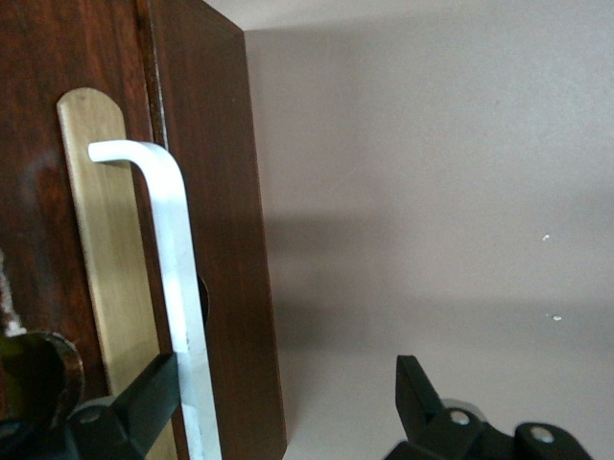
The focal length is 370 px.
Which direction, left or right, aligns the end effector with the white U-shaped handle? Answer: left
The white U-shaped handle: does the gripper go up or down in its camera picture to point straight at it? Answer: up
